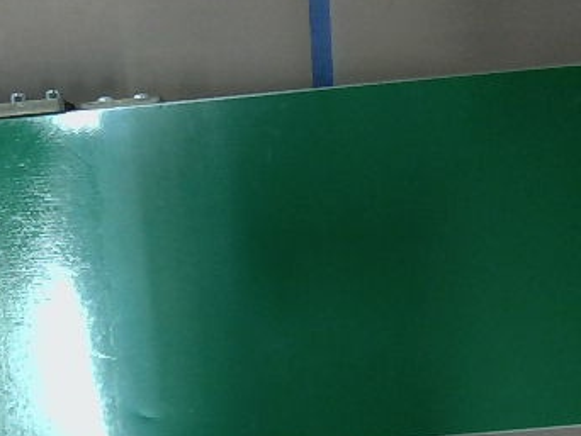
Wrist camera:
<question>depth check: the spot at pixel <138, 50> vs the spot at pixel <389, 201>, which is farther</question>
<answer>The spot at pixel <138, 50></answer>
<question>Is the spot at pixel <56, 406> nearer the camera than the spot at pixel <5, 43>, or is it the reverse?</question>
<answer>The spot at pixel <56, 406></answer>
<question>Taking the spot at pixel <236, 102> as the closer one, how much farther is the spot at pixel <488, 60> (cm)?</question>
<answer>7.5 centimetres</answer>
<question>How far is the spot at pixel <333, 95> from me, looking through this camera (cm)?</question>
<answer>32.7 centimetres</answer>
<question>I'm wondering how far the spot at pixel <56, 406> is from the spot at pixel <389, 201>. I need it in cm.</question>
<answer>16.5 centimetres</answer>
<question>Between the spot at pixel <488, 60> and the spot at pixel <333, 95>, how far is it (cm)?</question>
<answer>11.0 centimetres</answer>
